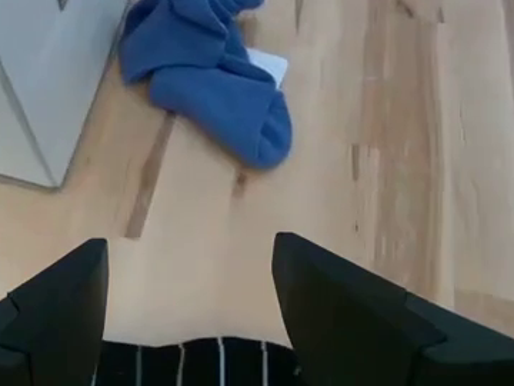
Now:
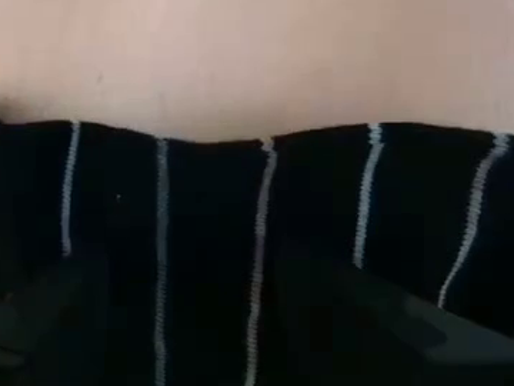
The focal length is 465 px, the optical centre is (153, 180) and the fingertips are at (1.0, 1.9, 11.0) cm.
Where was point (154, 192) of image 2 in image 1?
[135, 371]
